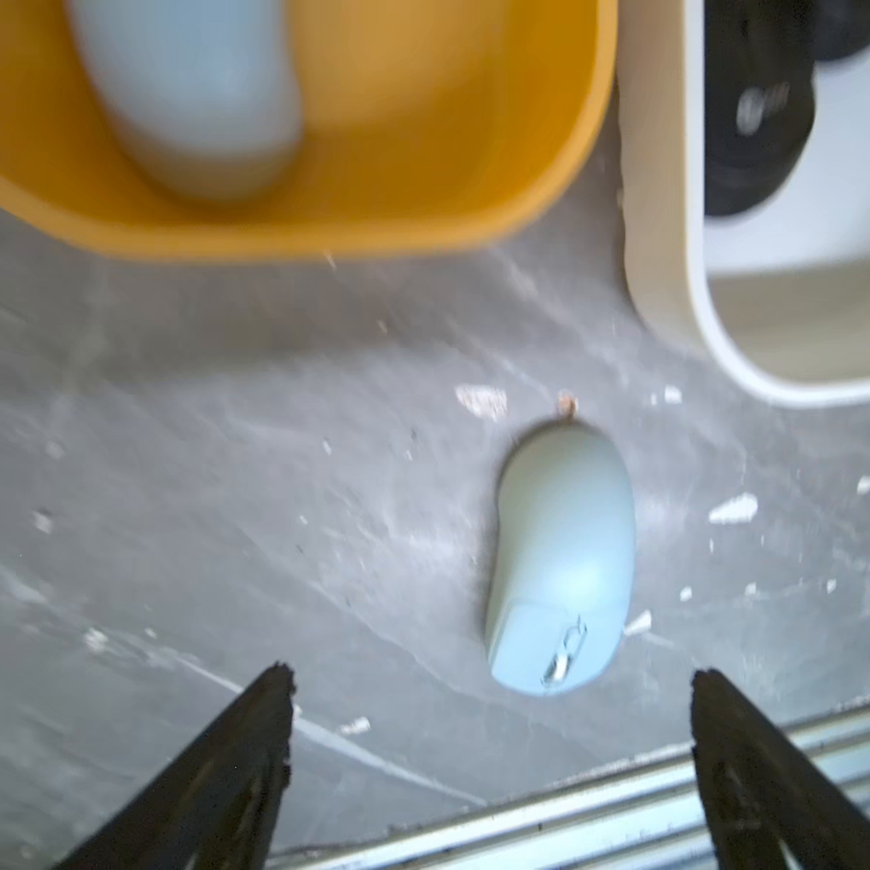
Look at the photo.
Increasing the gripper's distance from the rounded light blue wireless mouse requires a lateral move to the left.
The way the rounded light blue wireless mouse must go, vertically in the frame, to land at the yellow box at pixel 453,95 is up.
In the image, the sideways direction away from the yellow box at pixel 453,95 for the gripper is right.
